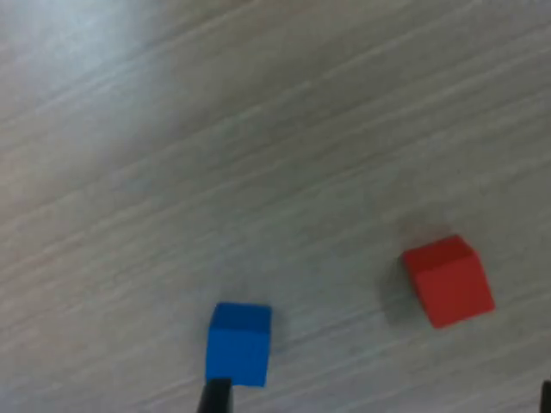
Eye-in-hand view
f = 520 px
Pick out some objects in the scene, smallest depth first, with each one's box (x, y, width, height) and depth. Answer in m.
- red cube: [404, 236, 91, 93]; 0.206 m
- blue cube: [206, 303, 66, 84]; 0.216 m

